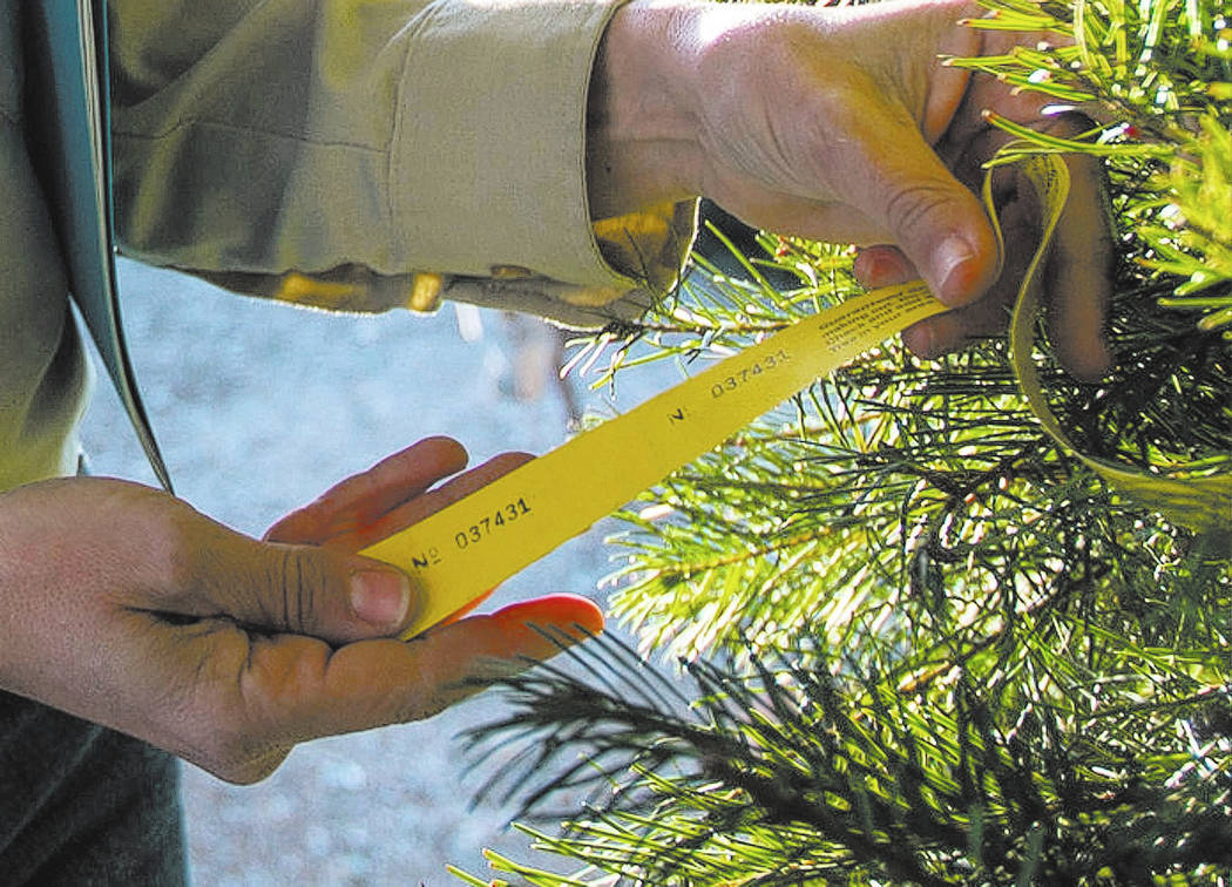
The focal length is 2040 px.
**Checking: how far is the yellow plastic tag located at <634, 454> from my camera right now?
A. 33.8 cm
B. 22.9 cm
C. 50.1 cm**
C.

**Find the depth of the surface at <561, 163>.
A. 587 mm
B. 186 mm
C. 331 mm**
A.

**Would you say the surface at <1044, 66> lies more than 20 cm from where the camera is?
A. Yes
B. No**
A.

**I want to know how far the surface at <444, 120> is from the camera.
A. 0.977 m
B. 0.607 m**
B.

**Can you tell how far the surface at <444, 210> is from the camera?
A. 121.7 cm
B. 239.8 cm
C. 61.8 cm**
C.

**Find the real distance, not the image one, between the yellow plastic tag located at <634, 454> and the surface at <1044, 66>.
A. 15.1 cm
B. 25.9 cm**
A.

